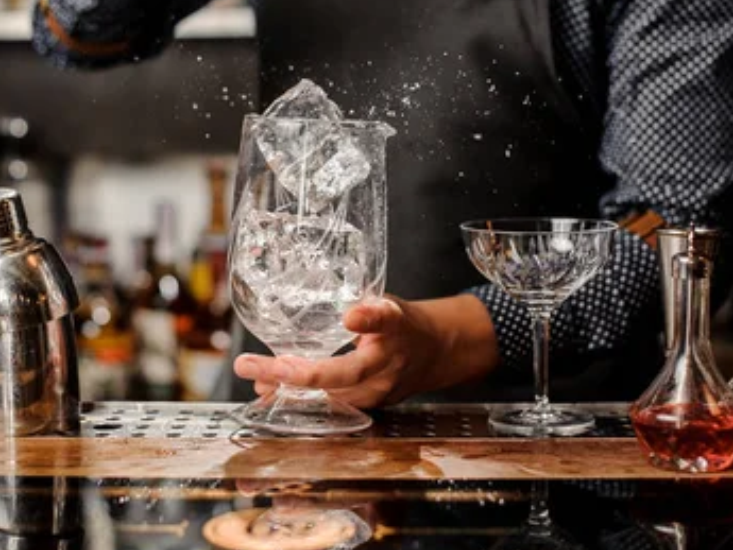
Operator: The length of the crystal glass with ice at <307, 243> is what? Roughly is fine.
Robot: 0.2 m
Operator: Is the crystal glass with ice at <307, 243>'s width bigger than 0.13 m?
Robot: No
